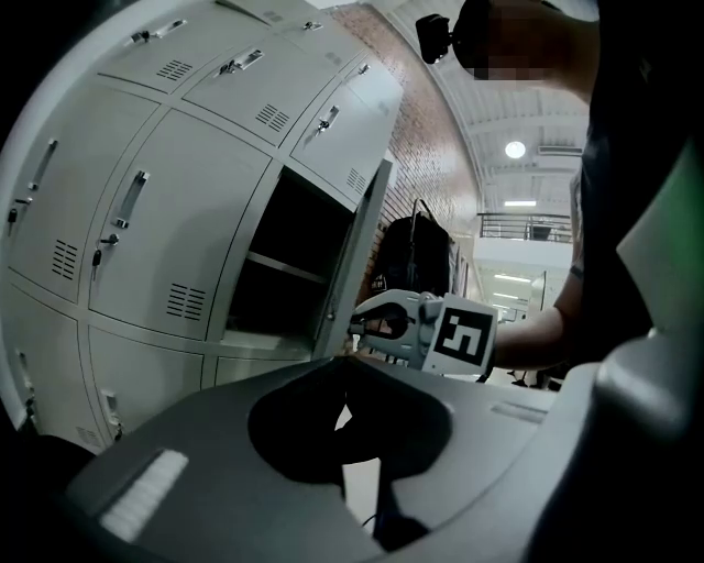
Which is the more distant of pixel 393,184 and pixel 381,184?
pixel 393,184
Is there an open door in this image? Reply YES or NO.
YES
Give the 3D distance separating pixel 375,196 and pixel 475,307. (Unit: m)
about 0.351 m
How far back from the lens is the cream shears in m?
not in frame
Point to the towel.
not in the image
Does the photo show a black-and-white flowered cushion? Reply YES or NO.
NO
